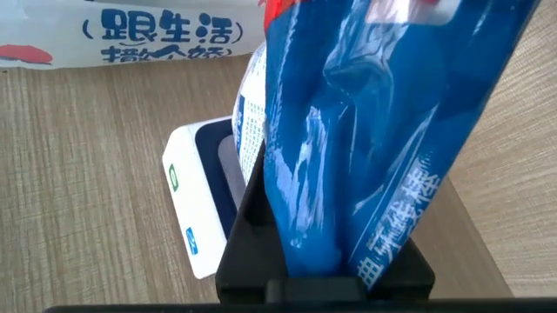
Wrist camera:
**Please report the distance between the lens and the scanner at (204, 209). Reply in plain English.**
The scanner at (204, 209) appears at a camera distance of 16.1 cm.

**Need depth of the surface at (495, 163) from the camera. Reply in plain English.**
In camera coordinates, the surface at (495, 163) has a depth of 27.5 cm.

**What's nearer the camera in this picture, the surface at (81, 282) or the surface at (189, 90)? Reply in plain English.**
Of the surface at (189, 90) and the surface at (81, 282), the one nearer the lens is the surface at (81, 282).

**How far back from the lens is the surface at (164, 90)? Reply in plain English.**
The distance between the lens and the surface at (164, 90) is 23.9 cm.

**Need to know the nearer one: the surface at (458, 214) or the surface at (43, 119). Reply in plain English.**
In the comparison between the surface at (458, 214) and the surface at (43, 119), the closer to the camera is the surface at (43, 119).

